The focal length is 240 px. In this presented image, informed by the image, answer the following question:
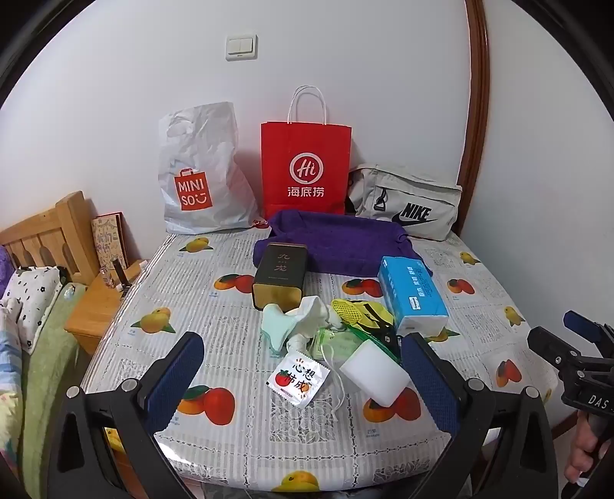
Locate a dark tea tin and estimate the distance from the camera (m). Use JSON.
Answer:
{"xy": [280, 276], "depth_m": 0.365}

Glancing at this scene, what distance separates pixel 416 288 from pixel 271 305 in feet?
0.778

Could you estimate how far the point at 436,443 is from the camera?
0.661 feet

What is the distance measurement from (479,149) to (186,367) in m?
0.978

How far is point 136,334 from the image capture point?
1.022 ft

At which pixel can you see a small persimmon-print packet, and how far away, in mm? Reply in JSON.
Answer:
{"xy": [298, 378], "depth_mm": 271}

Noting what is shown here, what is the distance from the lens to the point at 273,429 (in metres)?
0.230

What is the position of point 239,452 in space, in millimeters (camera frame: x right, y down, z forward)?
(-73, 213, 201)

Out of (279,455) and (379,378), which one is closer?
(279,455)

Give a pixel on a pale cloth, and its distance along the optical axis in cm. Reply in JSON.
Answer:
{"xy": [296, 319], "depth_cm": 30.0}

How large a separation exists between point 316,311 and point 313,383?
100 mm

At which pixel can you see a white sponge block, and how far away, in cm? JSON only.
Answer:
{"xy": [375, 371], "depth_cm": 25.4}

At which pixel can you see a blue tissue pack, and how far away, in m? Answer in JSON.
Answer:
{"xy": [413, 294], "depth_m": 0.351}

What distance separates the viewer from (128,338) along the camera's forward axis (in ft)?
0.988

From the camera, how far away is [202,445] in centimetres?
19.9

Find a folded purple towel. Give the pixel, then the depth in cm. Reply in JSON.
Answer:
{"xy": [338, 240], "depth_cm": 57.9}

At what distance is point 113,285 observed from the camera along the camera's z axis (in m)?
0.621

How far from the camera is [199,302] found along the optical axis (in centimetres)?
39.1

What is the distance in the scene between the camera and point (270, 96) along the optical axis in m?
0.535

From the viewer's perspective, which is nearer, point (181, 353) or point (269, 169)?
point (181, 353)

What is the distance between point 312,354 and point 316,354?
0.046ft

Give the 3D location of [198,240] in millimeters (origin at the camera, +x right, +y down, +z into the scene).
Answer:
(-263, -65, 551)

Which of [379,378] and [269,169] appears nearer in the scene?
[379,378]
